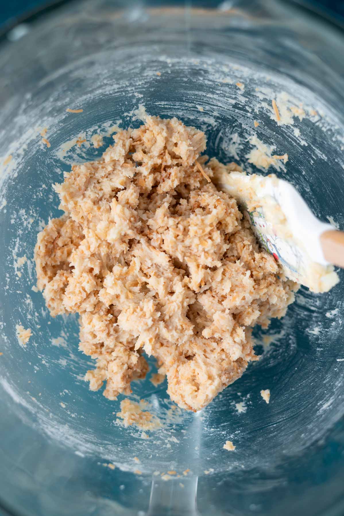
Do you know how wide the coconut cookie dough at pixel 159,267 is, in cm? 14.3
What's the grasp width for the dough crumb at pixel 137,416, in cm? 1.4
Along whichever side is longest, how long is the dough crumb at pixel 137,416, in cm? 2.4
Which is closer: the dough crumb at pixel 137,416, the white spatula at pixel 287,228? white spatula
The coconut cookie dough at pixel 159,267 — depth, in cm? 29.8
